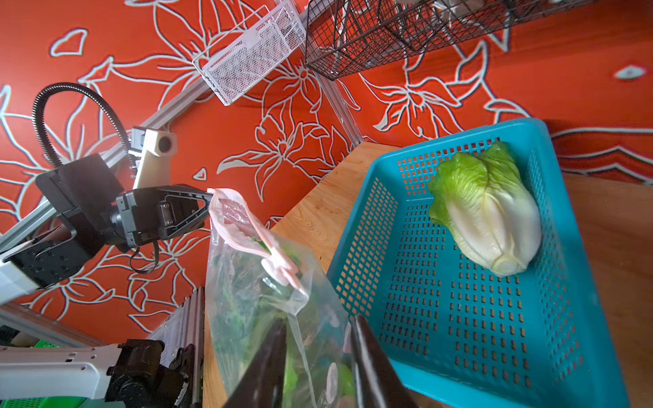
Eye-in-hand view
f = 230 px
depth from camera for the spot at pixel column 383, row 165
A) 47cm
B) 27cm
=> A) 47cm
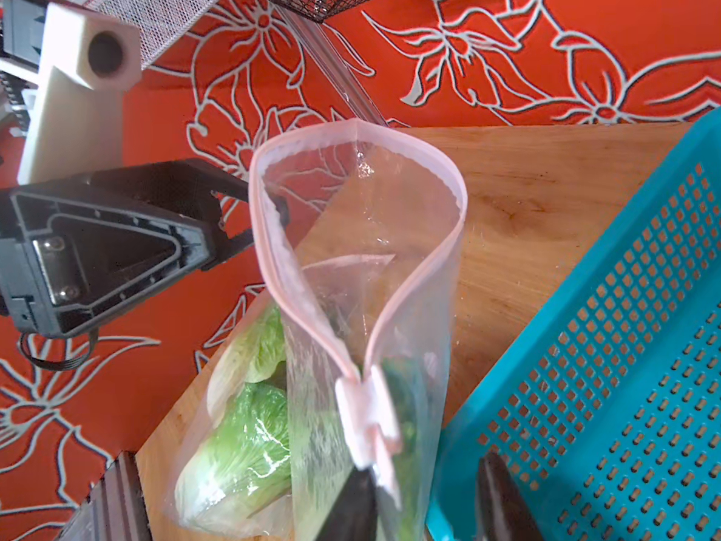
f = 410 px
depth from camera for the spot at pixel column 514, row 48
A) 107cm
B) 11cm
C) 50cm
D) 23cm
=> C) 50cm
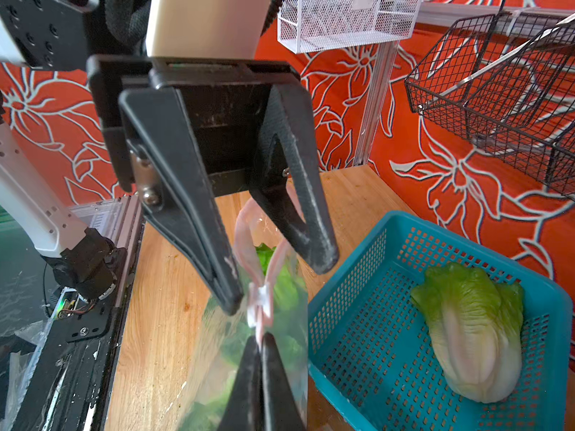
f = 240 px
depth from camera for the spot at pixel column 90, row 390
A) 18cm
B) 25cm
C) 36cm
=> C) 36cm
